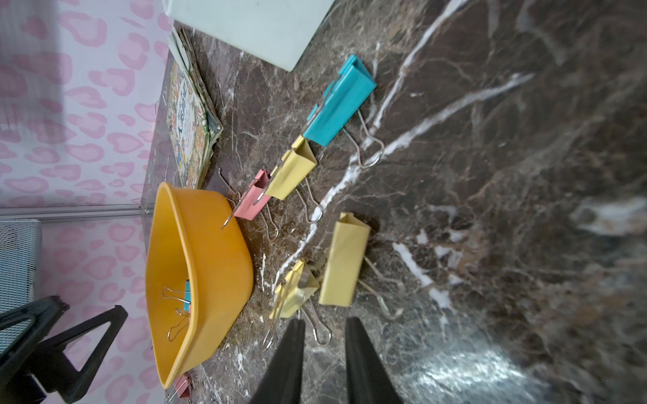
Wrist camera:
<question>Would `dist(the pink clip at pixel (248, 209)) < dist(the teal clip at pixel (347, 93))` evaluate to true, with dist measured from the camera? Format: JSON</question>
<answer>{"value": "no"}</answer>
<question>If the two objects were slid sideways until they lined up along the camera's line of sight, which would block the other from view, the pink clip at pixel (248, 209) or the yellow clip at pixel (351, 233)? Format: JSON</question>
<answer>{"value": "the yellow clip"}</answer>
<question>Would moving the teal clip at pixel (347, 93) leftward in the camera view bring it horizontally closer to the pink clip at pixel (248, 209)? Format: JSON</question>
<answer>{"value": "yes"}</answer>
<question>Scanning the image like a line of Arabic text, which would you come to first, the teal clip at pixel (347, 93) or the pink clip at pixel (248, 209)? Format: JSON</question>
<answer>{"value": "the teal clip"}</answer>
<question>Treating the picture as a map oriented with north at the top, which is further south: the teal clip at pixel (347, 93) or the pink clip at pixel (248, 209)? Format: JSON</question>
<answer>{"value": "the pink clip"}</answer>
